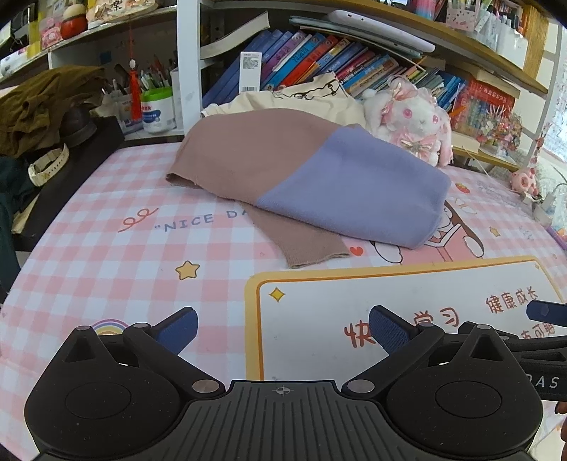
the spot at pixel 212,336 distance to camera = 213 mm.
the spot at pixel 77,159 distance to camera = 360 mm.
the spot at pixel 246,140 distance to camera = 353 mm.
the spot at pixel 135,108 distance to camera = 446 mm.
the spot at pixel 445,135 distance to camera = 443 mm.
the spot at pixel 214,130 distance to camera = 362 mm.
